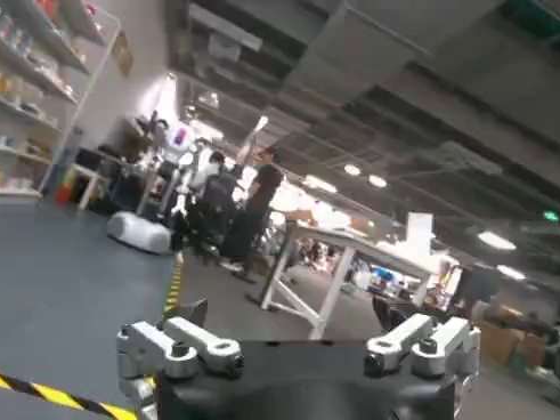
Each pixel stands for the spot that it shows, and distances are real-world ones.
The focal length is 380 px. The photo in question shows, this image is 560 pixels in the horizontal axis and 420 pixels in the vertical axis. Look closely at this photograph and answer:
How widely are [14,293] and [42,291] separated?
0.15 meters

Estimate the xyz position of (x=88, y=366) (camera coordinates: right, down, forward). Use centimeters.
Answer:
(-63.1, 51.5, 121.6)

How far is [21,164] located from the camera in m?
3.60

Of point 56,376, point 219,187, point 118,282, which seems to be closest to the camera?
point 56,376

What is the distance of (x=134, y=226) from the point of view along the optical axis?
3856 millimetres

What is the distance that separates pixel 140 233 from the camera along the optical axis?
12.709 feet

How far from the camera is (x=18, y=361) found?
1076 mm

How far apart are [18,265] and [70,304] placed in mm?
460

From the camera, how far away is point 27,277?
179.4cm

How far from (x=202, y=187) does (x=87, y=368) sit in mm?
3720

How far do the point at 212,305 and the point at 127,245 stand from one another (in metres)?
1.46

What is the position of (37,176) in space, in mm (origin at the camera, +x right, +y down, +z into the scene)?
(-2559, -353, 3925)

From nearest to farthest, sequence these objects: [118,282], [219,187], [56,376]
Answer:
[56,376] < [118,282] < [219,187]

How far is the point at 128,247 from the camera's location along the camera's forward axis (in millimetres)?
3873

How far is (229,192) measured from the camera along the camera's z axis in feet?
15.90

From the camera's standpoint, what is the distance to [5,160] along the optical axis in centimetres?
327.9

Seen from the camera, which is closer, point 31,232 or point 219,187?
point 31,232

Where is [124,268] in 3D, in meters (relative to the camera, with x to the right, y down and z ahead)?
(-1.183, 0.448, 2.851)

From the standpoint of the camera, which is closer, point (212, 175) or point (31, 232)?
point (31, 232)

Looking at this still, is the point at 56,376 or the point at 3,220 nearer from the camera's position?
the point at 56,376

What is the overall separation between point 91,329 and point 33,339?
0.30 metres

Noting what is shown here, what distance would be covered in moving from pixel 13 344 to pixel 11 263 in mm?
936

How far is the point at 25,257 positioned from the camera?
6.828 feet
